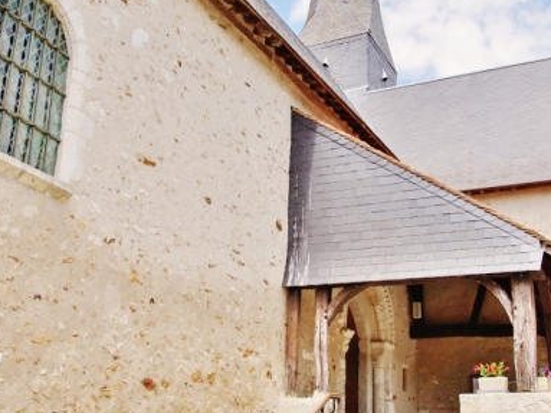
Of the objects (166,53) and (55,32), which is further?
(166,53)

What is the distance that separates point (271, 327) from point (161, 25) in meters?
3.19

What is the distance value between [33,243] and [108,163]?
1.00 m

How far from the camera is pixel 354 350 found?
10615mm

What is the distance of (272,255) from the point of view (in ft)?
25.3

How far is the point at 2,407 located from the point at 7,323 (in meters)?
0.48

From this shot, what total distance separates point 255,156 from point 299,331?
201cm

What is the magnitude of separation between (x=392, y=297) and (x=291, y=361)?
3898 mm

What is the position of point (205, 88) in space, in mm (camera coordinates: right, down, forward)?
(-657, -1107, 6806)

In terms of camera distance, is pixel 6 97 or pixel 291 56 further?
pixel 291 56

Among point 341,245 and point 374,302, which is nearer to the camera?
point 341,245

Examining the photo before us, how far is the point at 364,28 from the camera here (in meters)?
18.7

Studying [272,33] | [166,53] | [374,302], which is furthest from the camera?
[374,302]

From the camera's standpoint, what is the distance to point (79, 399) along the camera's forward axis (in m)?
4.86

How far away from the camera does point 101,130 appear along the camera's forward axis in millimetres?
5372

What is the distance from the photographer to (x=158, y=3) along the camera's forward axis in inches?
249

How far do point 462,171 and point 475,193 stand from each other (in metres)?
0.61

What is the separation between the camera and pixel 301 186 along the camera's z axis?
838cm

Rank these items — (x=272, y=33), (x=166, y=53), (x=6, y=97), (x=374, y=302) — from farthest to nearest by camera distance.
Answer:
(x=374, y=302) > (x=272, y=33) > (x=166, y=53) > (x=6, y=97)

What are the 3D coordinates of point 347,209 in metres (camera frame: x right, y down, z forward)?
(0.79, 0.03, 7.96)

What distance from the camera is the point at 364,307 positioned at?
412 inches

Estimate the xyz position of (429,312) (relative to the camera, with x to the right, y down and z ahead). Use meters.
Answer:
(2.57, 1.77, 12.09)

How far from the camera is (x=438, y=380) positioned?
1184cm
